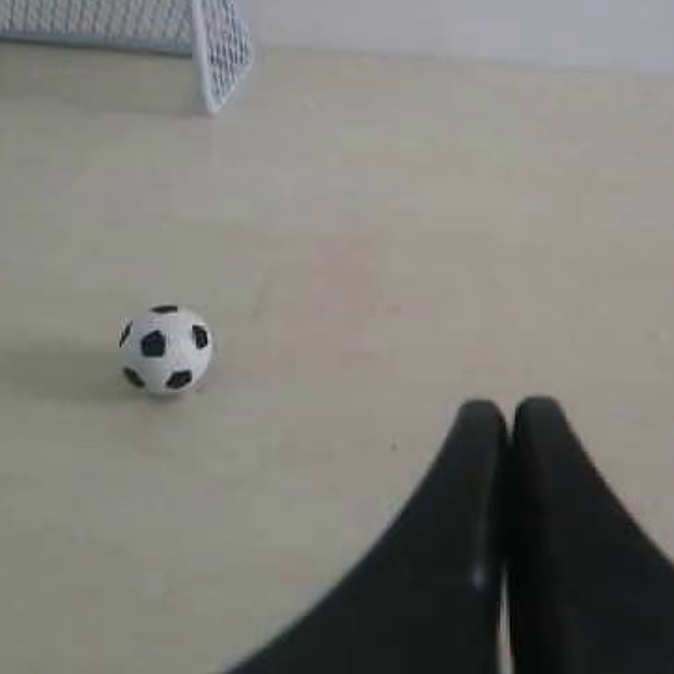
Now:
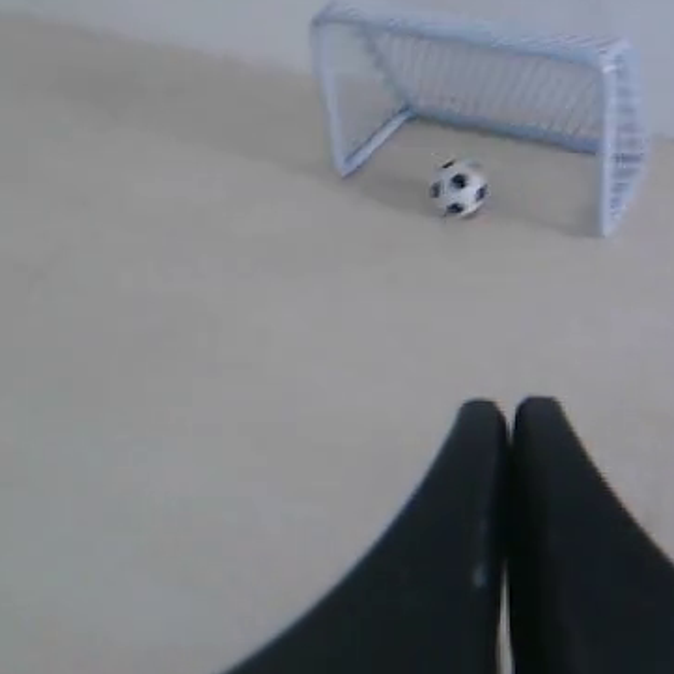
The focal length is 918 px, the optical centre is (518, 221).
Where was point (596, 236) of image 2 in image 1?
[202, 115]
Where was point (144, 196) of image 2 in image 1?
out of view
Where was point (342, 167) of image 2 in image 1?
out of view
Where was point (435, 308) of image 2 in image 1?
[23, 184]
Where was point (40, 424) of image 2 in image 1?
out of view
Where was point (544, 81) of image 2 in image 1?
out of view
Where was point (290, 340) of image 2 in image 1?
out of view
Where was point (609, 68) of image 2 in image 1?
out of view
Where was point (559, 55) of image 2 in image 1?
out of view
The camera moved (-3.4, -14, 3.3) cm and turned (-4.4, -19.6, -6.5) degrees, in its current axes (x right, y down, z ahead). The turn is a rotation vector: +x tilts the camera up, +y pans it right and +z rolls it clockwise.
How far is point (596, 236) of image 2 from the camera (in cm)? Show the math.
In image 1: (202, 115)
Lens distortion: small
Corrected for the turn = (202, 115) rotated by (4.4, 19.6, 6.5) degrees = (543, 33)
Parallax in y = 33 - 236 = -203 px
Pixels from centre = 33 - 221 = -188 px
Depth = (focal length × move down - pixels from centre × move ahead) / parallax = (918 × (-14) - (-188) × 3.3) / (-203) = (-12852 - (-620.4)) / (-203) = -12231.6 / (-203) = 60.3 cm
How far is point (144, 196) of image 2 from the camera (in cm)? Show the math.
In image 1: out of view, so can't triangulate
Depth by eye ≈ 68.0 cm
